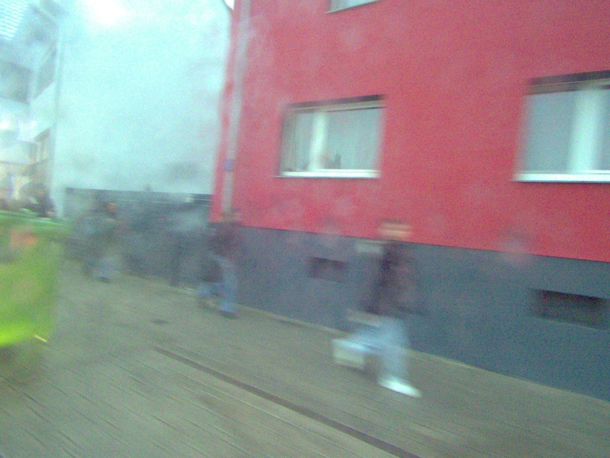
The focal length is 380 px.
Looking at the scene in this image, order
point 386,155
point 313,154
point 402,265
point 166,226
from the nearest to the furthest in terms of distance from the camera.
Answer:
point 402,265
point 386,155
point 313,154
point 166,226

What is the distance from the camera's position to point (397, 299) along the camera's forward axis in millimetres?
3710

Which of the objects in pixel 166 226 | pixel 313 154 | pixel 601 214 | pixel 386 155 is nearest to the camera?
pixel 601 214

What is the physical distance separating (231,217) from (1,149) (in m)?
12.3

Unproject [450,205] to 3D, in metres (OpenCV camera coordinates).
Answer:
(1.91, -0.30, 5.07)

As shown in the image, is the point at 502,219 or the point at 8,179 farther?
the point at 8,179

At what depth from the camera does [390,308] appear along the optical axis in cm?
367

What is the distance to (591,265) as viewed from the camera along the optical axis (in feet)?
14.2

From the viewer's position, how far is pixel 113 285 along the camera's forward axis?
273 inches

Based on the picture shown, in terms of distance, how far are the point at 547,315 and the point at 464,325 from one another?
0.92m

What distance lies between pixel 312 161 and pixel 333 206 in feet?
4.04

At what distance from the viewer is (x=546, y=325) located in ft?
14.8

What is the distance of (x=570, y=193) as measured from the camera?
4.48 meters

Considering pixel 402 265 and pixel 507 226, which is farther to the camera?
pixel 507 226

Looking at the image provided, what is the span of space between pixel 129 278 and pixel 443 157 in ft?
21.6

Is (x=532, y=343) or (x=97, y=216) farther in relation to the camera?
(x=97, y=216)

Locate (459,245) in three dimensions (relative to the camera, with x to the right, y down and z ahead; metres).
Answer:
(2.01, 0.21, 5.01)

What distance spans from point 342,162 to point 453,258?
94.1 inches

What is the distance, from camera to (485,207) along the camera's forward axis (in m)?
4.88

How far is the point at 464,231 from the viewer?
16.3ft

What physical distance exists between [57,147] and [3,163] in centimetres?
443

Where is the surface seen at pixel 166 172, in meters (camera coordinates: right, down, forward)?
(-4.64, -1.83, 12.40)

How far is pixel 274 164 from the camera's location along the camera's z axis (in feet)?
21.3
